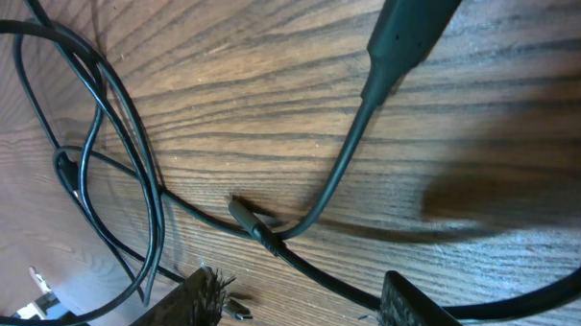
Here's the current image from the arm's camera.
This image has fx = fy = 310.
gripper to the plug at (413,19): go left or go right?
right

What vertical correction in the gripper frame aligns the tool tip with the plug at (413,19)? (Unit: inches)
up 2.9 in

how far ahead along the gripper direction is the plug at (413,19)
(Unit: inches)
~0.3 in

